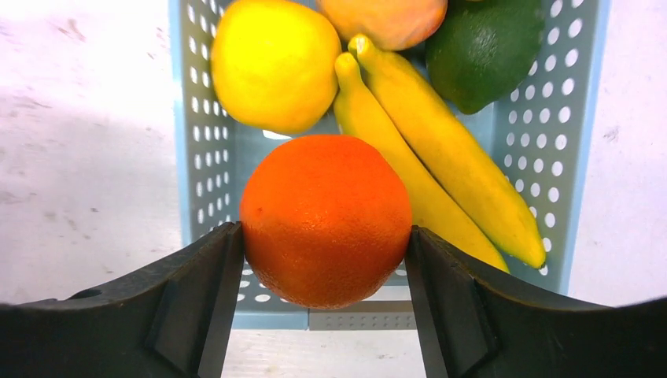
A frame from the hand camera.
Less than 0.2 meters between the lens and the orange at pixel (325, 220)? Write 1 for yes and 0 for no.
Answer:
1
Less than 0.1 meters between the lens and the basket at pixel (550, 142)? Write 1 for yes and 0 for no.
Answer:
0
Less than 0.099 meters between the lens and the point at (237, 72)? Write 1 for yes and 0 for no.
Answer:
0
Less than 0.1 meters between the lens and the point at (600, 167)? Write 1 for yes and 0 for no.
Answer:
0
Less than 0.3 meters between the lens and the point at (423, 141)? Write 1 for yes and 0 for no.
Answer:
1
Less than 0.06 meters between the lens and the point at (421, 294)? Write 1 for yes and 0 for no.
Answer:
0
